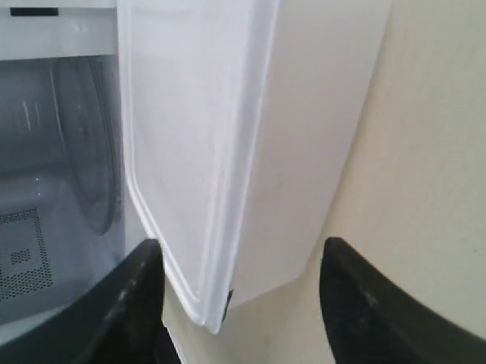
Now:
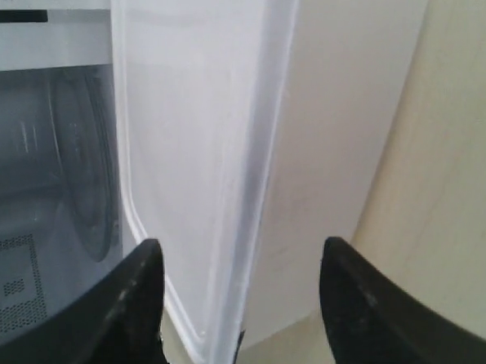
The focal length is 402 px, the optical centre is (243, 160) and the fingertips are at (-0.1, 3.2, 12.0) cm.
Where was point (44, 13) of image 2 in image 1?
[55, 10]
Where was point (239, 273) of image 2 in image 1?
[229, 242]
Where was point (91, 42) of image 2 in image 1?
[97, 35]
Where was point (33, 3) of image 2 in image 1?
[46, 2]
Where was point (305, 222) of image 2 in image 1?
[285, 201]
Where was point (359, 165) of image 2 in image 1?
[332, 153]
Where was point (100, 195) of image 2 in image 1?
[103, 174]
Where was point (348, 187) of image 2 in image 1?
[322, 172]
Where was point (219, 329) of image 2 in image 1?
[211, 289]
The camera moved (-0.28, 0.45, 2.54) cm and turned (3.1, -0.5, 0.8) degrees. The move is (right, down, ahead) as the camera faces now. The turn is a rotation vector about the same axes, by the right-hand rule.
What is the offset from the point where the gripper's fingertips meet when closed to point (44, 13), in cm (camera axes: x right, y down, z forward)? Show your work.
Same point in image 1: (55, 10)
Lens distortion: small
With the camera's turn undone = (55, 10) rotated by (-3.1, 0.5, -0.8) degrees = (61, 37)
Disparity in y = 37 - 13 = 24 px
Pixels from centre = 37 - 160 = -123 px
Depth = (focal length × move down - pixels from centre × move ahead) / disparity = (402 × 0.45 - (-123) × 2.54) / 24 = (180.9 - (-312.42)) / 24 = 493.32 / 24 = 20.6 cm
Right of the camera ≈ -10.0 cm
Down from the camera ≈ -7.4 cm
From the fingertips = (right, down, depth) - fingertips = (-10.0, -7.4, 20.6) - (-0.1, 3.2, 12.0) = (-9.9, -10.6, 8.6) cm
Would the fingertips close on that exact spot? no
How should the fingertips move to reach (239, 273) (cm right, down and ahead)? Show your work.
Same point in image 1: (229, 242)
Lens distortion: small
With the camera's turn undone = (229, 242) rotated by (-3.1, 0.5, -0.8) degrees = (234, 265)
Disparity in y = 265 - 273 = -8 px, too small to triangulate
Estimated depth ≈ 13.0 cm
Right of the camera = (x - centre x) × depth / focal length = (239 - 243) × 13.0 / 402 = -0.1 cm
Down from the camera = (y - centre y) × depth / focal length = (273 - 160) × 13.0 / 402 = 3.7 cm
From the fingertips = (right, down, depth) - fingertips = (-0.1, 3.7, 13.0) - (-0.1, 3.2, 12.0) = (0.0, 0.5, 1.0) cm
Would the fingertips close on that exact spot? maybe
